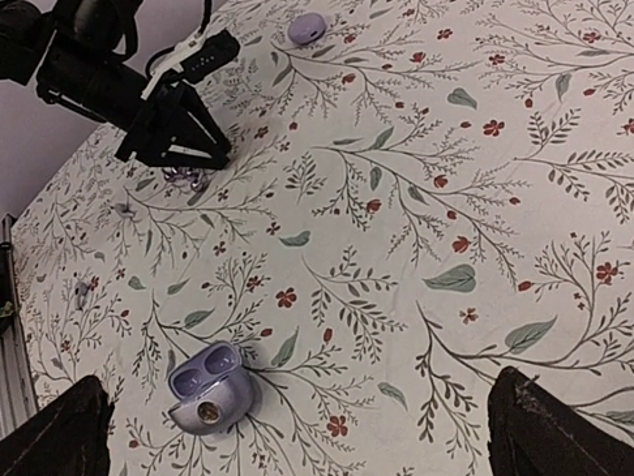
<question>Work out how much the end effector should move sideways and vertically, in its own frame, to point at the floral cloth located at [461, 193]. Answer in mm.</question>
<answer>116 millimeters right / 49 millimeters down</answer>
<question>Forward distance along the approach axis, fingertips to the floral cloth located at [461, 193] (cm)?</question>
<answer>19.8 centimeters</answer>
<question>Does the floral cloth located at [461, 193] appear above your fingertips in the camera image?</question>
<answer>yes</answer>
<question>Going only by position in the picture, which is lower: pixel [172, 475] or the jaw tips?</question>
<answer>pixel [172, 475]</answer>
